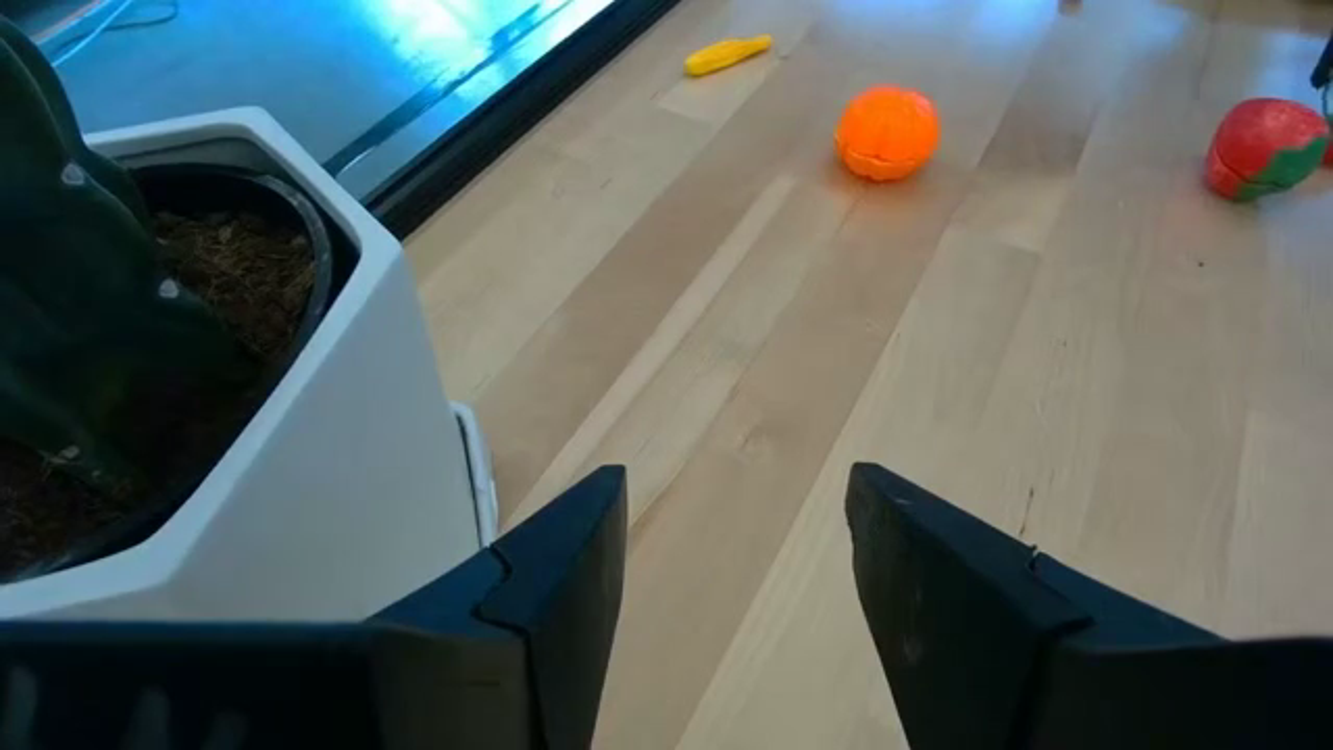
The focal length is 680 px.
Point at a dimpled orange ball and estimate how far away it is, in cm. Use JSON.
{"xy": [890, 121], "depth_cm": 34.6}
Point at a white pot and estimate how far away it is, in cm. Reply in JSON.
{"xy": [330, 517], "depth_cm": 14.2}
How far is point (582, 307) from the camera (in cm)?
31.6
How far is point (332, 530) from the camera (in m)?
0.14
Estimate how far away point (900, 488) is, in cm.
9.4
